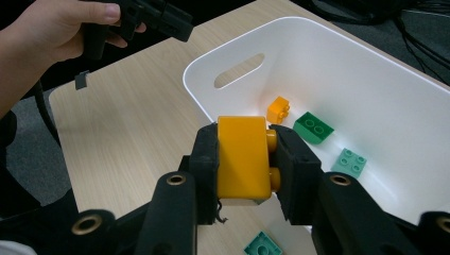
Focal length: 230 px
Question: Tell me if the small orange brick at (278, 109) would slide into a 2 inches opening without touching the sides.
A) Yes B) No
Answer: A) Yes

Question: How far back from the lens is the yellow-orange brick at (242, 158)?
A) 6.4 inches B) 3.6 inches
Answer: B) 3.6 inches

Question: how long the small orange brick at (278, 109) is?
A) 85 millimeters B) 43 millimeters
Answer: B) 43 millimeters

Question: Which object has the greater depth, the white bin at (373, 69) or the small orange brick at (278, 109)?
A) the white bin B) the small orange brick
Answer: B) the small orange brick

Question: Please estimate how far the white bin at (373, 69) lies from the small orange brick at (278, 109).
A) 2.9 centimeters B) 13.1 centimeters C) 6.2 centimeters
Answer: B) 13.1 centimeters

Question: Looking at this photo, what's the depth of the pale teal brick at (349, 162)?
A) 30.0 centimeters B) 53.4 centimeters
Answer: A) 30.0 centimeters

